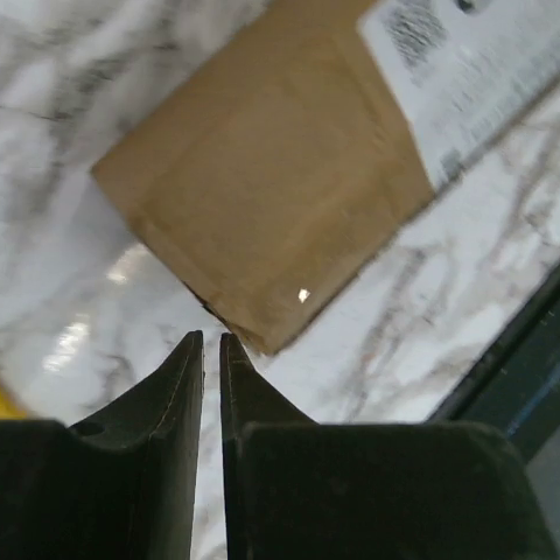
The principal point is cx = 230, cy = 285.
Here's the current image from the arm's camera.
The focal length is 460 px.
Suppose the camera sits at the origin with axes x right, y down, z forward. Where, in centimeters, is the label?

7.2, -6.9, 14.0

